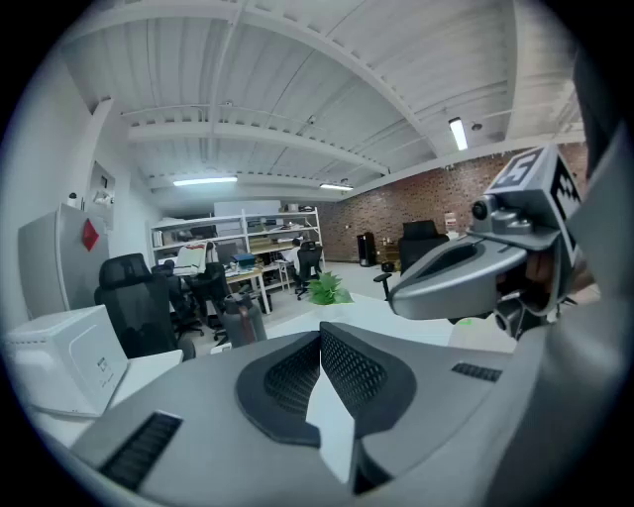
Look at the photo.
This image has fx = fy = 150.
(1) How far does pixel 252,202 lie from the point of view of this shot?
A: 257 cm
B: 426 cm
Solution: B
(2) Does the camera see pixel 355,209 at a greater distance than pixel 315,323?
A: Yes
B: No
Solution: A
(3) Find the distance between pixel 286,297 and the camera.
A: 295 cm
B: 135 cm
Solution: A
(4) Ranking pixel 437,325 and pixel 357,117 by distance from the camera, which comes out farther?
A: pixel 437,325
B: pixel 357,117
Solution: B
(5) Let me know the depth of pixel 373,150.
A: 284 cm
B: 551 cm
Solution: A
